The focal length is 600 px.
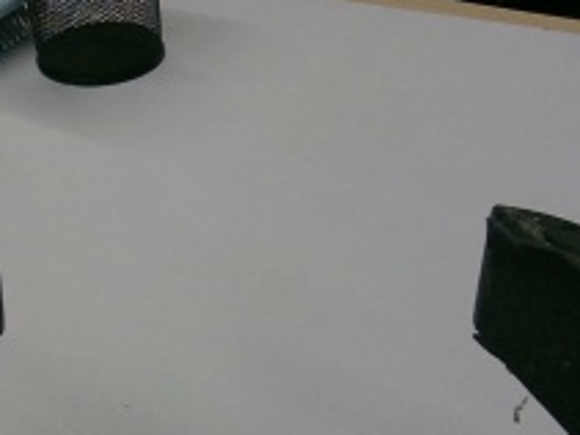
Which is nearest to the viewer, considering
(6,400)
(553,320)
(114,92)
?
(553,320)

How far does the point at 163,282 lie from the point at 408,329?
0.091 m

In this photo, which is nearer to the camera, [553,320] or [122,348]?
[553,320]

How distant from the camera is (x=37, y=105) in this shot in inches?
12.71

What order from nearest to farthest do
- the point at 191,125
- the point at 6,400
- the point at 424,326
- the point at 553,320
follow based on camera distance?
the point at 553,320
the point at 6,400
the point at 424,326
the point at 191,125

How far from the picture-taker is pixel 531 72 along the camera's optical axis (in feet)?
1.236

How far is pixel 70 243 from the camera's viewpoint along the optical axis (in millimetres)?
241

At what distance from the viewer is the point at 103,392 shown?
191 mm

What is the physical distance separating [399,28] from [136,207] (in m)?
0.246

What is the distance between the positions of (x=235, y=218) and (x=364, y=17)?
0.235 metres

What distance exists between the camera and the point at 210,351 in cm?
20.7

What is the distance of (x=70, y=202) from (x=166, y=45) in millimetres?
169

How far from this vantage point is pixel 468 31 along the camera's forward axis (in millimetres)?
420

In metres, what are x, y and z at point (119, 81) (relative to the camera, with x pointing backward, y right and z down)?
(-0.346, -0.103, -0.082)

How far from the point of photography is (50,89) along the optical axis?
33.8cm

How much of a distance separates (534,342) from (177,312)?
0.149 m

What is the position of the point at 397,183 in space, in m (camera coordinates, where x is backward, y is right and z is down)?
(-0.287, 0.047, -0.016)

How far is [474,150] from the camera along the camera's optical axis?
0.312 metres

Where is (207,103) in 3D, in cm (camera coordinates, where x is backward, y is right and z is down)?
(-33.4, -4.7, -6.5)

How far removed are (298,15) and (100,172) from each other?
0.719 ft

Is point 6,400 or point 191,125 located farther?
point 191,125

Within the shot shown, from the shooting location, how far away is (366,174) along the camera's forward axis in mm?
291

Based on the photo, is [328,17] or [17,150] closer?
[17,150]
